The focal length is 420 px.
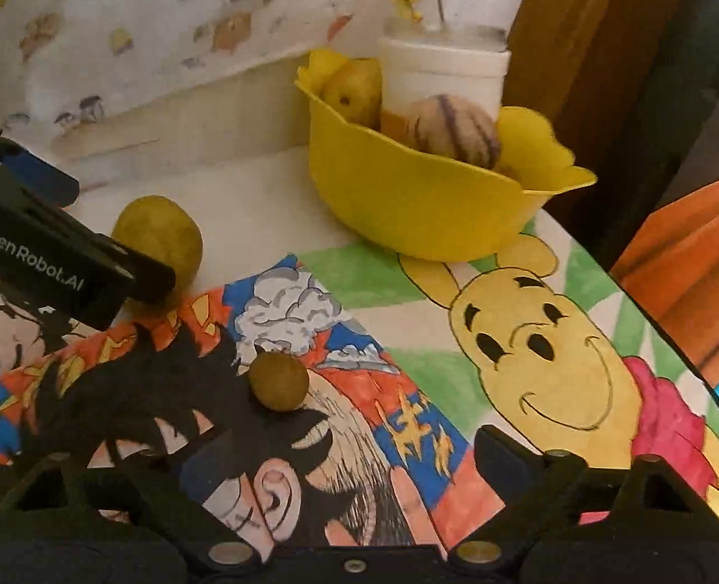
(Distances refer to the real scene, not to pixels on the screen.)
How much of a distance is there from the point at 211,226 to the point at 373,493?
195 millimetres

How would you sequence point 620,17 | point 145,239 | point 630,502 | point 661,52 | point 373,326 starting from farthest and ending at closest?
point 661,52 → point 620,17 → point 373,326 → point 145,239 → point 630,502

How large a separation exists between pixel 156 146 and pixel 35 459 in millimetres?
242

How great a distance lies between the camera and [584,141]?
42.1 cm

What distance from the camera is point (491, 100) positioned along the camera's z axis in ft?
0.743

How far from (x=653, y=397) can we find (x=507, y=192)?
20.2 centimetres

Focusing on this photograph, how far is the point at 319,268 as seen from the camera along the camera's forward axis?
10.23 inches

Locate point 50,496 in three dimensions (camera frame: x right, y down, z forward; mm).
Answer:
(-65, 41, 63)

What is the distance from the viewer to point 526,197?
0.717 ft

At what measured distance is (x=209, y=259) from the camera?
9.71 inches

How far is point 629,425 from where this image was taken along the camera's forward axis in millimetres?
237

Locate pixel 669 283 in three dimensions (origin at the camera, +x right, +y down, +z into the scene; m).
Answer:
(0.427, -0.022, 0.468)

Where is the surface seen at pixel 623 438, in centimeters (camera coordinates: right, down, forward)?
(17.7, 9.4, 22.9)

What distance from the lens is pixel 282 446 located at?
0.179 meters

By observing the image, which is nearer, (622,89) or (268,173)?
(268,173)

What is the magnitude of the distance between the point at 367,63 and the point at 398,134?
80 millimetres

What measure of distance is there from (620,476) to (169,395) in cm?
18.3

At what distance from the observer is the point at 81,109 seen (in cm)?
20.9

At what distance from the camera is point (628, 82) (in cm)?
38.3

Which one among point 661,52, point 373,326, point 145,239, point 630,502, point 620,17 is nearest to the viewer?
point 630,502

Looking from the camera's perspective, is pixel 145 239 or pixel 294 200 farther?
pixel 294 200

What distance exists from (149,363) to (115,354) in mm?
20

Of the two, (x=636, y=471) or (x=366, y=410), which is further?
(x=366, y=410)
